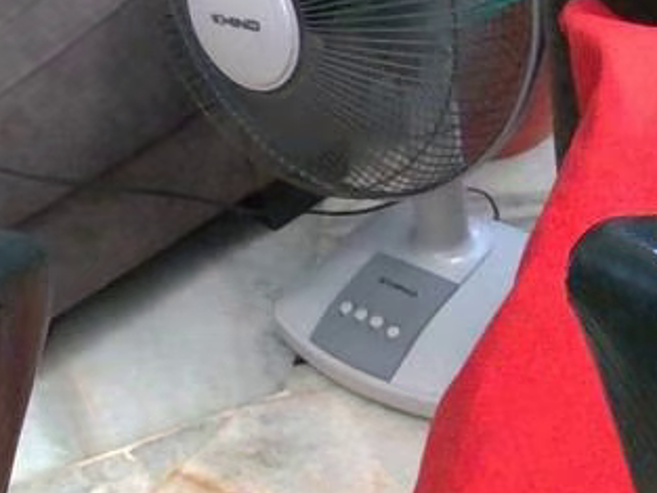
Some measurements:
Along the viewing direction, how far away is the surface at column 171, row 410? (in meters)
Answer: 0.818 meters
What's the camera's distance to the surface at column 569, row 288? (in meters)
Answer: 0.107 meters
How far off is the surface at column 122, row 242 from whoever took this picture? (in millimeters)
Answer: 829 millimeters
